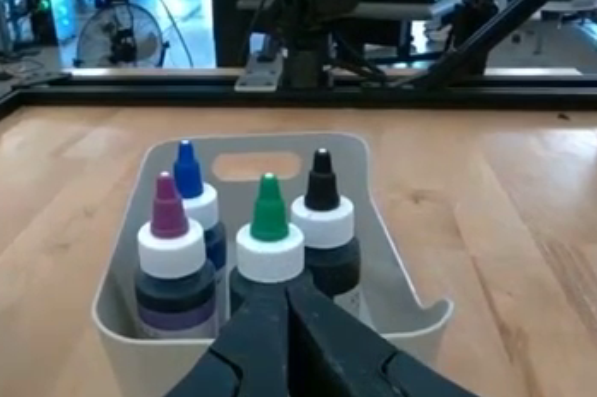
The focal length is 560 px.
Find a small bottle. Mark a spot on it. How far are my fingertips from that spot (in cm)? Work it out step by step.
Where the fingertips would meet: pixel (277, 298), depth ≈ 11.0 cm
Small bottle: pixel (175, 278), depth ≈ 22.8 cm
Forward = object depth - fingertip depth = 22.8 - 11.0 = 11.8 cm
Right of the fingertips ≈ -3.1 cm
Down from the fingertips ≈ 1.2 cm
Distance = √(forward² + right² + down²) = √(11.8² + (-3.1)² + 1.2²) = 12.3 cm
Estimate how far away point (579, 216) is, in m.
0.416
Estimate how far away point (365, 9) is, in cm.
87.7
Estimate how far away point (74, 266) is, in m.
0.393
